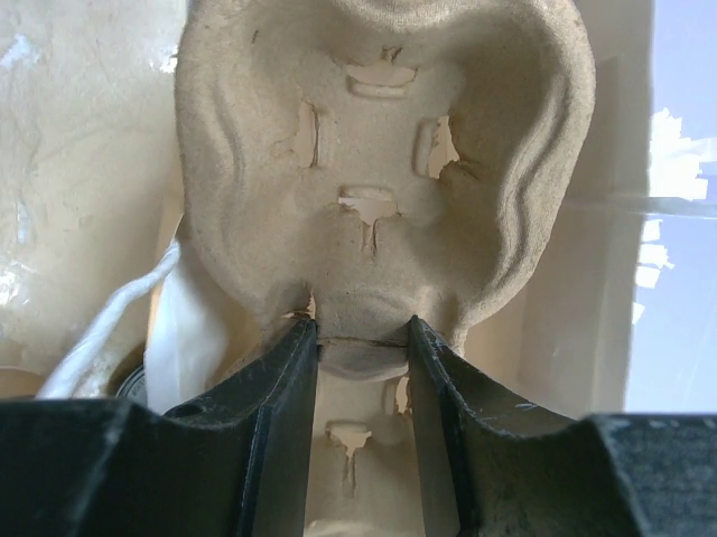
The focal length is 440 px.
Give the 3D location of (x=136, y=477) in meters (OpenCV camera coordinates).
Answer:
(-0.020, 0.018, 0.038)

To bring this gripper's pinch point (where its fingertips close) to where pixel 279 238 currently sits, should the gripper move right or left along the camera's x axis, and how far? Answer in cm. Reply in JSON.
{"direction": "left", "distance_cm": 2.7}

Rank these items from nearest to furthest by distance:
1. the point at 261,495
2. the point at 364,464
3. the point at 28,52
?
the point at 261,495 < the point at 364,464 < the point at 28,52

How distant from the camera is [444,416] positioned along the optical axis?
0.260ft

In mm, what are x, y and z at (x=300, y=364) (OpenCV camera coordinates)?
(-16, 21, 105)

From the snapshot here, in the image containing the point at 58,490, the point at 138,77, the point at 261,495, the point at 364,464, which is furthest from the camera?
the point at 138,77

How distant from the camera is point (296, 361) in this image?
0.10 m

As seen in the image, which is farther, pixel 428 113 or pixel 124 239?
pixel 124 239

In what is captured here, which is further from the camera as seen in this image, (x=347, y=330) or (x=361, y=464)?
(x=361, y=464)

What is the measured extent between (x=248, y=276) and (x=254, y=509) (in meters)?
0.08

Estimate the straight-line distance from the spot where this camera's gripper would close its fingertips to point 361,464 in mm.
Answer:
57

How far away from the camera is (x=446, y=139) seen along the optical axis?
0.15m

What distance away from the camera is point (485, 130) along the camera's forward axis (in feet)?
0.43

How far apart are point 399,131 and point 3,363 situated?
26.9 centimetres

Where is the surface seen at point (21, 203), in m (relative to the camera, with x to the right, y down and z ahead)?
(-0.197, -0.041, 0.248)

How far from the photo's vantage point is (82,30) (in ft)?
0.83

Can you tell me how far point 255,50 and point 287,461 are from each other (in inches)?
3.98

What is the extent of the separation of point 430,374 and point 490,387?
14mm

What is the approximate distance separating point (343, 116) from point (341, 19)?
3.4 cm

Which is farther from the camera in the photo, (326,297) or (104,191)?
(104,191)

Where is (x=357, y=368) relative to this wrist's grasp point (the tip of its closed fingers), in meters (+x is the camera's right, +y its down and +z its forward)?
(-0.002, 0.013, -0.003)

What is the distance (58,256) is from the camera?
0.26 meters

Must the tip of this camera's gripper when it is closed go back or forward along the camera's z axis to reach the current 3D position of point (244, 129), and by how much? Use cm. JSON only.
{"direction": "back", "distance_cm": 3.0}

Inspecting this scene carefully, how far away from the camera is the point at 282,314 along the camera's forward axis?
0.459ft

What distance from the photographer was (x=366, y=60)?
125 mm

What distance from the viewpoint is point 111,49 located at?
26.4 cm
